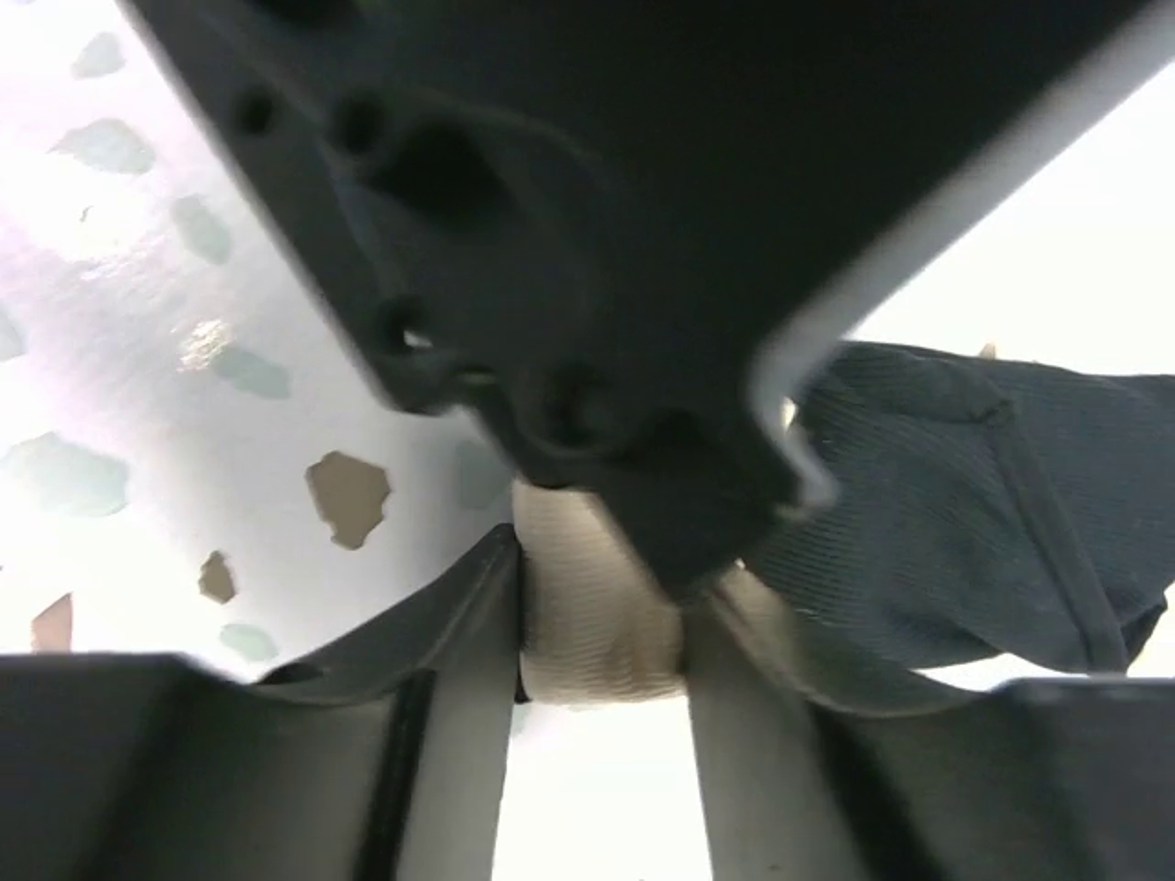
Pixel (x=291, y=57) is 8.9 centimetres above the tabletop.
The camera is 14.0 centimetres above the tabletop.
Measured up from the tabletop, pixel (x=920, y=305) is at 0.0 centimetres.
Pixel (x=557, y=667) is 2.5 centimetres above the tabletop.
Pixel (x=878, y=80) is 11.4 centimetres above the tabletop.
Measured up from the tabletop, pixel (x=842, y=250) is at 11.3 centimetres.
